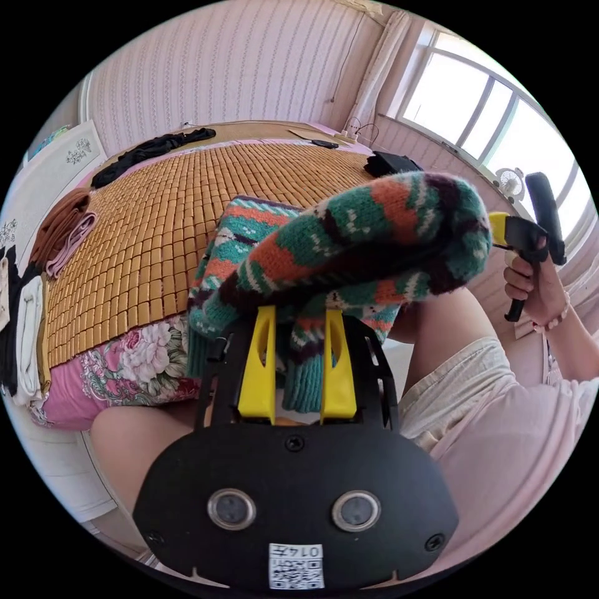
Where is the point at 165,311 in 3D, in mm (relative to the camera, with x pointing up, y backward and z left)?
(-8, -200, 188)

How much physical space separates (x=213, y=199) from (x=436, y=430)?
0.566 meters

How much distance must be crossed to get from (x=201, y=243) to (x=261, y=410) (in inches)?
11.54

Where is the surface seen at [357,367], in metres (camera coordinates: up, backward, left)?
(-0.029, -0.077, -0.026)

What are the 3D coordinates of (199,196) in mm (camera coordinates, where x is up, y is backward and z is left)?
(255, -325, 237)

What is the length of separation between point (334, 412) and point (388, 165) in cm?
80.1

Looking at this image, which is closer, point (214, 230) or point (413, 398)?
point (413, 398)

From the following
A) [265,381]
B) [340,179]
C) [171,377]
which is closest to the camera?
[265,381]

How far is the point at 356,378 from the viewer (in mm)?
73

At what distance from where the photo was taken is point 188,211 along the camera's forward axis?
294mm

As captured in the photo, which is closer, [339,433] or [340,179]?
[339,433]

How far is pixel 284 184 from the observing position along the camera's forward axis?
16.05 inches

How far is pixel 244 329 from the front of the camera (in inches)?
3.75

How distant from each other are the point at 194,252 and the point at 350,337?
0.924ft

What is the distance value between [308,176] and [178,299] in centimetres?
49.5

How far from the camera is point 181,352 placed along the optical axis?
0.188m

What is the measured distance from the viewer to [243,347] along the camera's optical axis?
85 millimetres

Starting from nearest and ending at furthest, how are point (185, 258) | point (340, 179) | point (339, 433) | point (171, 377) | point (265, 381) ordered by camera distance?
point (339, 433) < point (265, 381) < point (171, 377) < point (185, 258) < point (340, 179)

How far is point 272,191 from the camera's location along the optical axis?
14.91 inches

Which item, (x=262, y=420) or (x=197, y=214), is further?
(x=197, y=214)

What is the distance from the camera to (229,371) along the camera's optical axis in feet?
0.241

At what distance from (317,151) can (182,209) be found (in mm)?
673

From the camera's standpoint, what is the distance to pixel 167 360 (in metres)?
0.180
